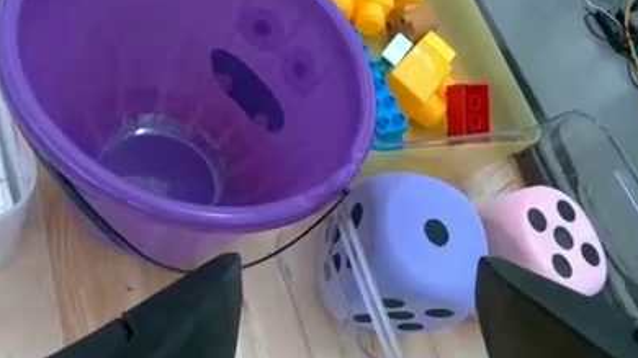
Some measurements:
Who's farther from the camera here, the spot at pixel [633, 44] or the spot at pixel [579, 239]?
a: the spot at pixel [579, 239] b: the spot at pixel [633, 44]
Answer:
b
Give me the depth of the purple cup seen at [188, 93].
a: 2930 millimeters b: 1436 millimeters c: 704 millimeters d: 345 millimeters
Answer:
d
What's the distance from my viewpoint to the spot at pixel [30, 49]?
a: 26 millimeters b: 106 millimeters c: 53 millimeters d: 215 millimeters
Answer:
d
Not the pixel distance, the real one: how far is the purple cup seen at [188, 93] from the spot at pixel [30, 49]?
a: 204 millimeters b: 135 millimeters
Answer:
b
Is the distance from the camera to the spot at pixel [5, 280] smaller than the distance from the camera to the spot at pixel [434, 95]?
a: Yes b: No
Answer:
a
